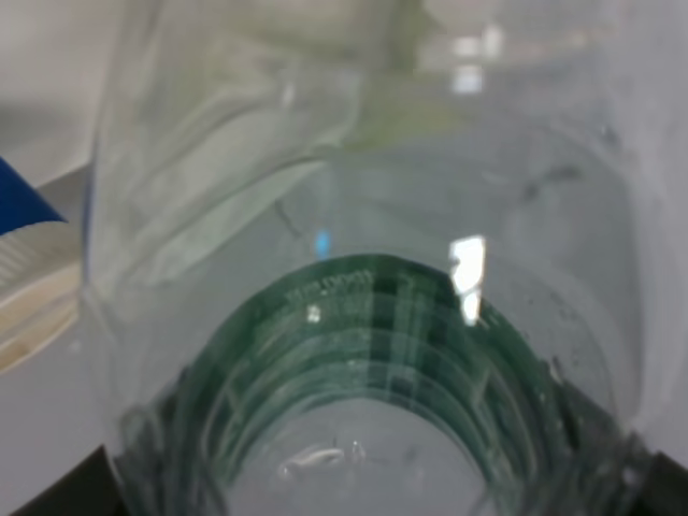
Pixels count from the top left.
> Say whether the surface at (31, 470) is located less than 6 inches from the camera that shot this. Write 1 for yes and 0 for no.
0
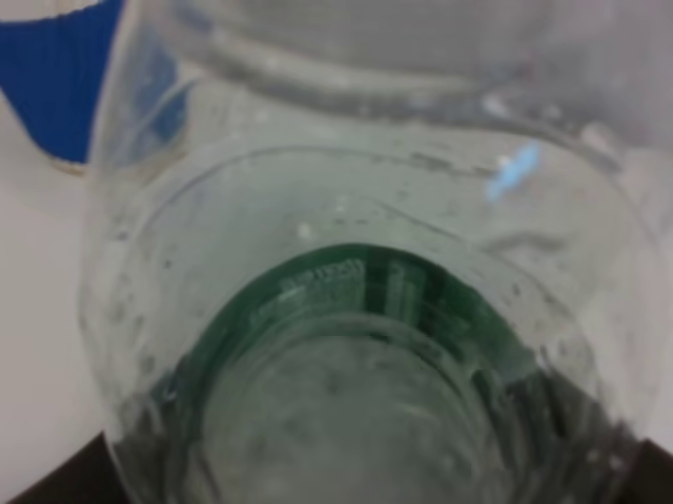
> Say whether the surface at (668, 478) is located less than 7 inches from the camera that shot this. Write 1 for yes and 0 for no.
1
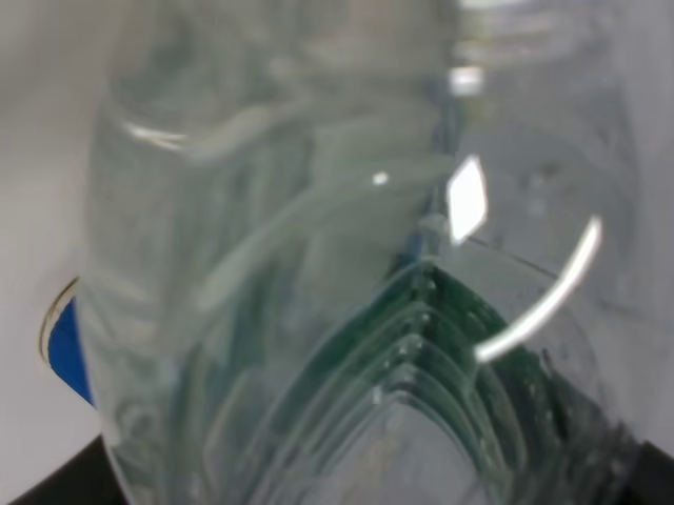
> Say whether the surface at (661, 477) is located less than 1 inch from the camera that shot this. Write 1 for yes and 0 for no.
0
